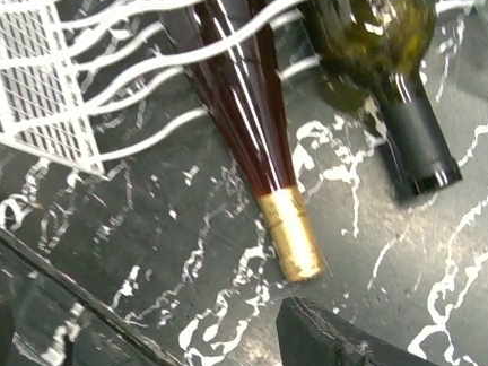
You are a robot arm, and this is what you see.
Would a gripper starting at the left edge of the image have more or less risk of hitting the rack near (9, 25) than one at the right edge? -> More
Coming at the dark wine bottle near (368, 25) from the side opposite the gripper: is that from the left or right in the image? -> Right
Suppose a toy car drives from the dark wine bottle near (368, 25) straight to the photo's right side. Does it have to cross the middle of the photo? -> No
